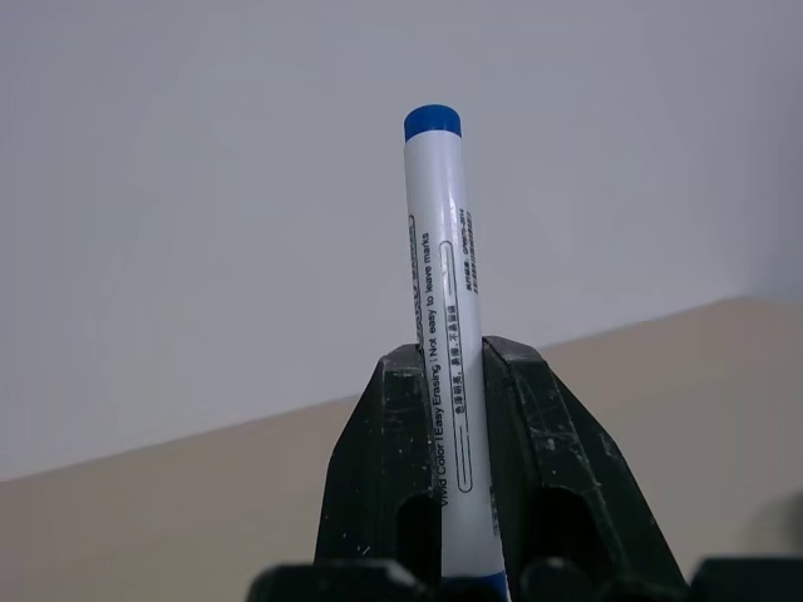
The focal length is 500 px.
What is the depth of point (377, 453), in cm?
6.4
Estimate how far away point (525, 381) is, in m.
0.074
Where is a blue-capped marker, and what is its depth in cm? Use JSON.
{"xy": [442, 314], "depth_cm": 9.0}
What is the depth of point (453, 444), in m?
0.086
